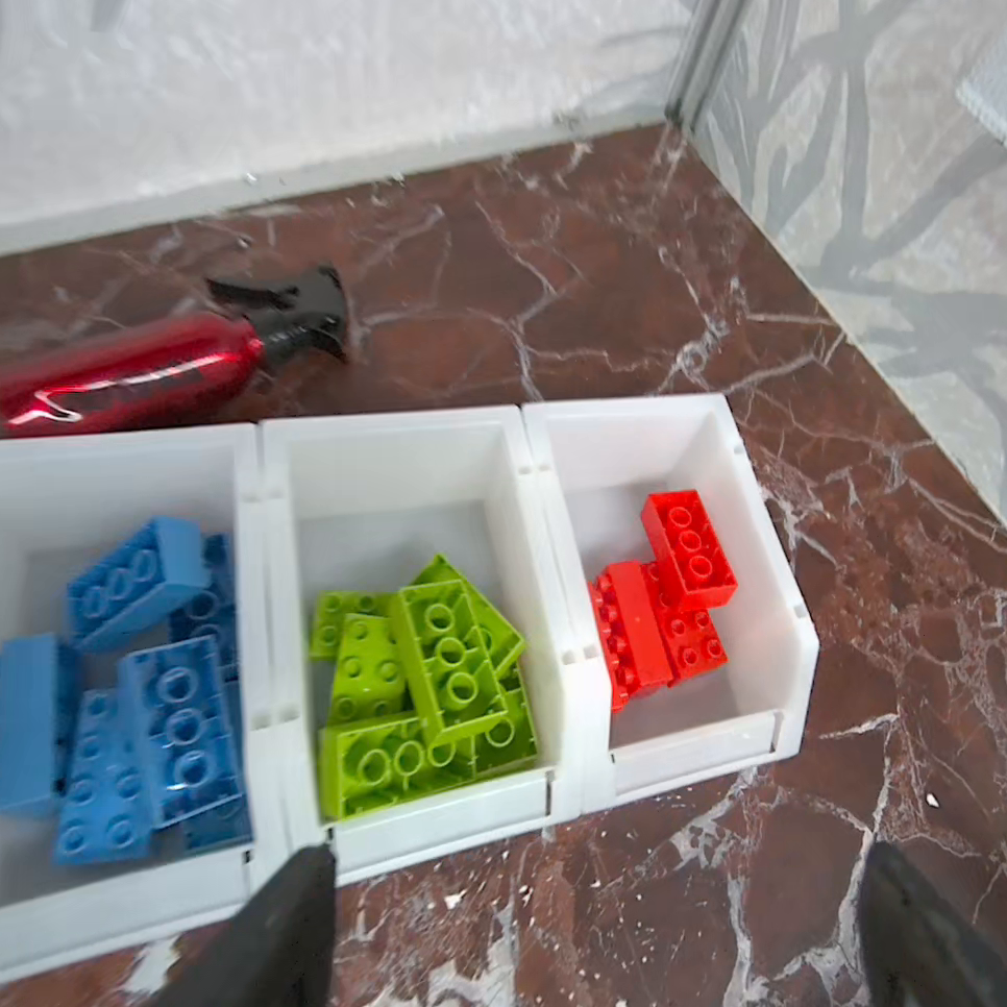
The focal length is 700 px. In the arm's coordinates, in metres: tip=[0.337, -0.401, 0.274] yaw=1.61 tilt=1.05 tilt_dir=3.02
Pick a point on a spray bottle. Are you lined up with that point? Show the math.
Spray bottle: pixel (143, 378)
Spot straight below the gripper: (432, 942)
Error right in the picture ≈ -0.170 m
Error up in the picture ≈ 0.224 m
Picture right, in the arm's axes = (cos(yaw), sin(yaw)) = (cos(1.61), sin(1.61)) = (-0.039, 0.999)
Picture up, in the arm's axes = (-sin(yaw), cos(yaw)) = (-0.999, -0.039)
Move = error right × picture right + error up × picture up = -0.170 × (-0.039, 0.999) + 0.224 × (-0.999, -0.039) = (-0.217, -0.179) m
New position = tip + move = (0.337, -0.401) + (-0.217, -0.179) = (0.120, -0.580) m
Length of the move = √((-0.217)² + (-0.179)²) = 0.281 m
Lined up (within 0.02 m)? 0.281 ≥ 0.02, so no
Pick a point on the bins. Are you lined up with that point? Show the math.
Bins: pixel (390, 460)
Spot straight below the gripper: (432, 942)
Error right in the picture ≈ -0.047 m
Error up in the picture ≈ 0.191 m
Picture right, in the arm's axes = (cos(yaw), sin(yaw)) = (cos(1.61), sin(1.61)) = (-0.039, 0.999)
Picture up, in the arm's axes = (-sin(yaw), cos(yaw)) = (-0.999, -0.039)
Move = error right × picture right + error up × picture up = -0.047 × (-0.039, 0.999) + 0.191 × (-0.999, -0.039) = (-0.189, -0.054) m
New position = tip + move = (0.337, -0.401) + (-0.189, -0.054) = (0.148, -0.455) m
Length of the move = √((-0.189)² + (-0.054)²) = 0.197 m
Lined up (within 0.02 m)? 0.197 ≥ 0.02, so no
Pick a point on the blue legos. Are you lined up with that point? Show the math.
Blue legos: pixel (143, 689)
Spot straight below the gripper: (432, 942)
Error right in the picture ≈ -0.126 m
Error up in the picture ≈ 0.080 m
Picture right, in the arm's axes = (cos(yaw), sin(yaw)) = (cos(1.61), sin(1.61)) = (-0.039, 0.999)
Picture up, in the arm's axes = (-sin(yaw), cos(yaw)) = (-0.999, -0.039)
Move = error right × picture right + error up × picture up = -0.126 × (-0.039, 0.999) + 0.080 × (-0.999, -0.039) = (-0.075, -0.129) m
New position = tip + move = (0.337, -0.401) + (-0.075, -0.129) = (0.262, -0.530) m
Length of the move = √((-0.075)² + (-0.129)²) = 0.149 m
Lined up (within 0.02 m)? 0.149 ≥ 0.02, so no
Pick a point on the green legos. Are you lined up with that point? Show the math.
Green legos: pixel (435, 676)
Spot straight below the gripper: (432, 942)
Error right in the picture ≈ -0.013 m
Error up in the picture ≈ 0.092 m
Picture right, in the arm's axes = (cos(yaw), sin(yaw)) = (cos(1.61), sin(1.61)) = (-0.039, 0.999)
Picture up, in the arm's axes = (-sin(yaw), cos(yaw)) = (-0.999, -0.039)
Move = error right × picture right + error up × picture up = -0.013 × (-0.039, 0.999) + 0.092 × (-0.999, -0.039) = (-0.091, -0.017) m
New position = tip + move = (0.337, -0.401) + (-0.091, -0.017) = (0.246, -0.418) m
Length of the move = √((-0.091)² + (-0.017)²) = 0.093 m
Lined up (within 0.02 m)? 0.093 ≥ 0.02, so no
